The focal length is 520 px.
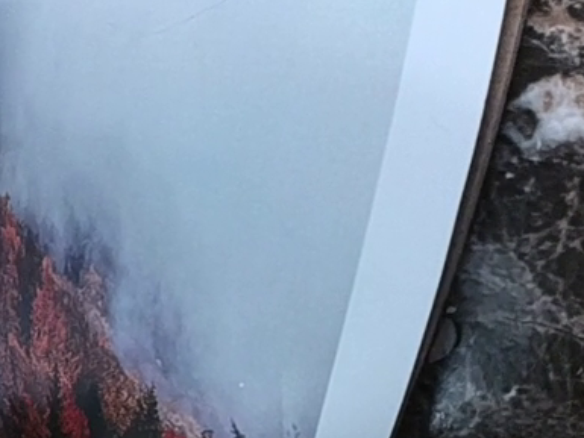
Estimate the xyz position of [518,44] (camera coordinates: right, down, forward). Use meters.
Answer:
(0.035, -0.028, 0.074)

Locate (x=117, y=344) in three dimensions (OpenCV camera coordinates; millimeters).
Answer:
(-51, 36, 142)

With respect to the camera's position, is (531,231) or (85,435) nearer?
(531,231)

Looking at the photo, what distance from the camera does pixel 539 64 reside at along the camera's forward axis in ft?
0.237

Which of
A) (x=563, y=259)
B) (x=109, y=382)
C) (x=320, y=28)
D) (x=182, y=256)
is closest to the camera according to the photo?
(x=563, y=259)

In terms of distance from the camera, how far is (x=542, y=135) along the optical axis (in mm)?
72

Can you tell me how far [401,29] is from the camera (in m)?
0.086

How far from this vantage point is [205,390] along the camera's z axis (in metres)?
0.116

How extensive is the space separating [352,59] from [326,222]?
1.19 inches

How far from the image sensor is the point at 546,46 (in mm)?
71

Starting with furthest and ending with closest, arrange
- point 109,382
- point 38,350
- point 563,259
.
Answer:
point 38,350, point 109,382, point 563,259

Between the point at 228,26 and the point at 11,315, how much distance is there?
0.539ft

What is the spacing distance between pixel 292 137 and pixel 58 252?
0.108 m

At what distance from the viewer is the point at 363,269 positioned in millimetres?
90

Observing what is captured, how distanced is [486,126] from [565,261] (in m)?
0.024

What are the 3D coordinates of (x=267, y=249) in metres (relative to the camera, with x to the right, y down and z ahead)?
(-0.005, 0.006, 0.104)

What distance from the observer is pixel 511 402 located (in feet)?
0.244

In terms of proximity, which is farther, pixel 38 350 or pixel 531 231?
pixel 38 350

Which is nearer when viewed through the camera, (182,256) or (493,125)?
(493,125)

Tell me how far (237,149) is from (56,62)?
10.8 centimetres

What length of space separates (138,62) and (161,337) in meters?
0.075

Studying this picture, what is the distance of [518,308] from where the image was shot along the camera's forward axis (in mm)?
75

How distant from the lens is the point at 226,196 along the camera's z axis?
0.112 meters
